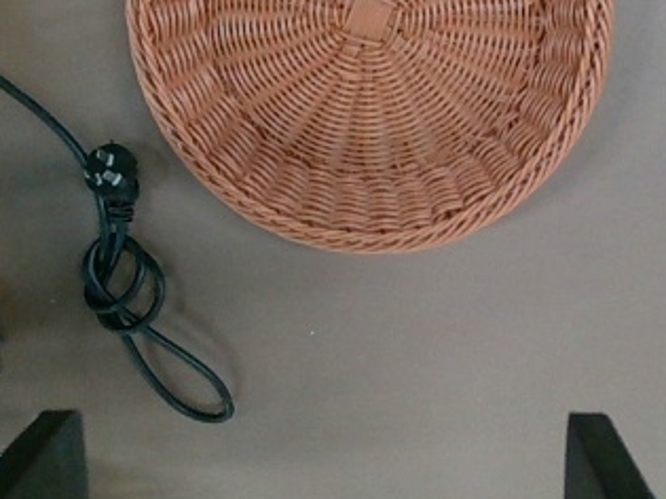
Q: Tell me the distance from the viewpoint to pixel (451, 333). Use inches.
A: 23.9
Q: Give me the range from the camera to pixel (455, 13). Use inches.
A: 19.9
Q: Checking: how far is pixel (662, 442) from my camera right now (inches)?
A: 24.2
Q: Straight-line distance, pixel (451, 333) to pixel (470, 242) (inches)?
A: 2.9
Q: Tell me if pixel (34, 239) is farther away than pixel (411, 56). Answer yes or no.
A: yes
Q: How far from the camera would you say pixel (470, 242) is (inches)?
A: 22.8
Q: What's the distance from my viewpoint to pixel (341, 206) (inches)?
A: 21.5
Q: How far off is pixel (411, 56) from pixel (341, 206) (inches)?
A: 4.3
